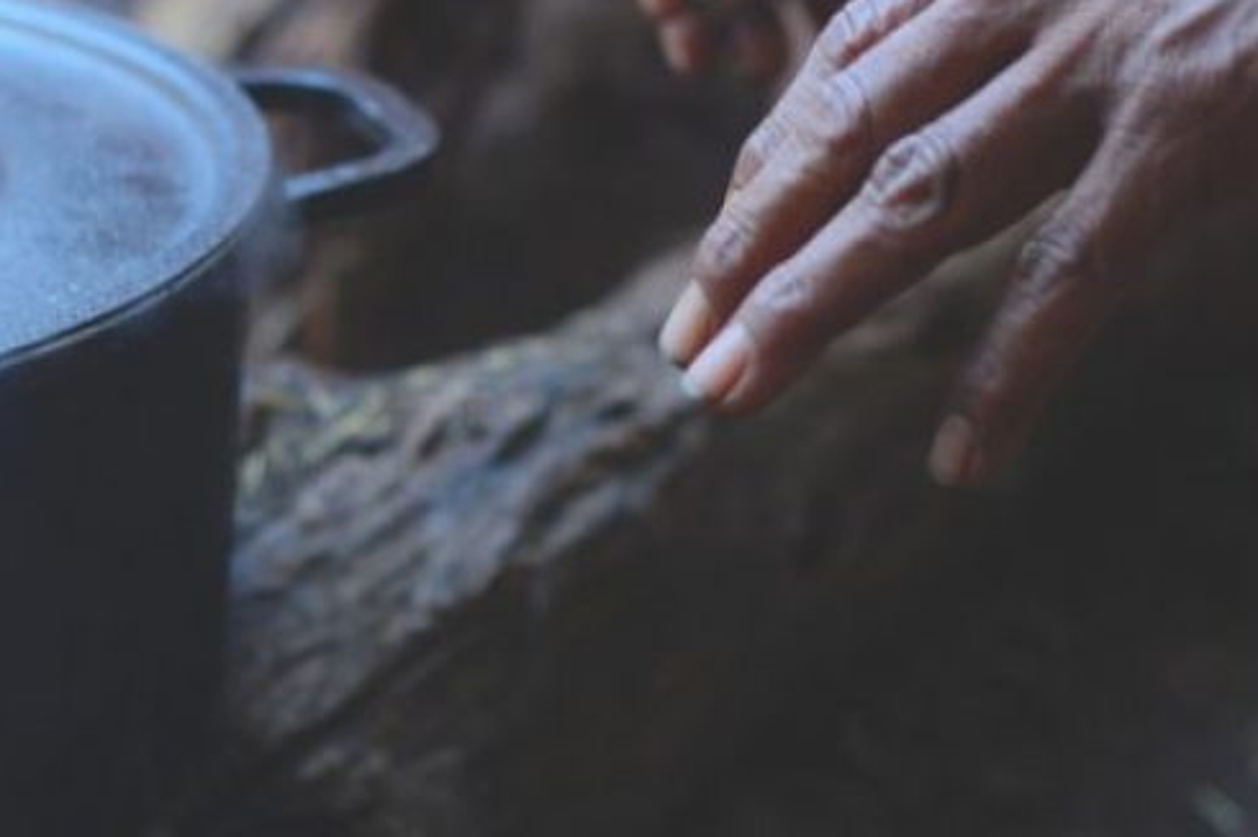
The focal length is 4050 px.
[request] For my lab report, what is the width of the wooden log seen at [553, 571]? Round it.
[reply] 13cm
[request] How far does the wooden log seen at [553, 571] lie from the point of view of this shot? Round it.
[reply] 105cm
